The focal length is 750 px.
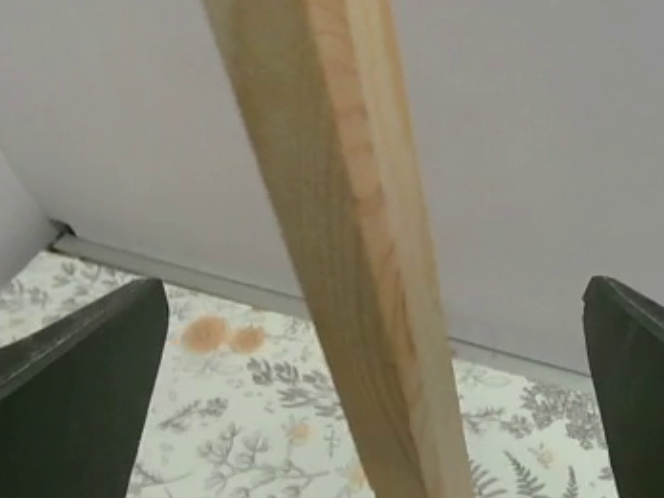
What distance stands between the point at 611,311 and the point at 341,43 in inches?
2.90

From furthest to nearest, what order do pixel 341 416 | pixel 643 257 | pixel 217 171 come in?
pixel 217 171, pixel 341 416, pixel 643 257

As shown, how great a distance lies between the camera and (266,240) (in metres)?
0.64

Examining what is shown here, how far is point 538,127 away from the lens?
0.43m

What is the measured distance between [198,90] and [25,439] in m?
0.49

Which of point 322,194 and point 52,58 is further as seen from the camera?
point 52,58

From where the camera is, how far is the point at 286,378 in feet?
1.95

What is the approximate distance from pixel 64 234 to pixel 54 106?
0.20 m

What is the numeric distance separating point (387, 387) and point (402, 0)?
33.5 cm

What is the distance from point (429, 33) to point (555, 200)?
130 mm

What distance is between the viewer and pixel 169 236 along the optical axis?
0.72 metres

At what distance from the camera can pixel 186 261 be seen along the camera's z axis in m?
0.73

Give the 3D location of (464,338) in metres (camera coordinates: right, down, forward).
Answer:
(0.105, 0.070, 0.597)

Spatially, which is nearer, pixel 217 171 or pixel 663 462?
pixel 663 462

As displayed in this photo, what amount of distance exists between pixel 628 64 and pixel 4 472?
14.16 inches

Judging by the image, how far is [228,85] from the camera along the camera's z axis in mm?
537

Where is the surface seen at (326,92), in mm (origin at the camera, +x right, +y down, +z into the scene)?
(-1, -18, 88)

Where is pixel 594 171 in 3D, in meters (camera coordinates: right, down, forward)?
(0.153, -0.045, 0.429)

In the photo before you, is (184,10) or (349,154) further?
(184,10)

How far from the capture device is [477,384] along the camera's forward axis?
1.800ft

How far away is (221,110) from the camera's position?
55.9cm

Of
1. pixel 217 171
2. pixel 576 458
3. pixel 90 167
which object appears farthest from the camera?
pixel 90 167

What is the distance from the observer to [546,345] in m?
0.55
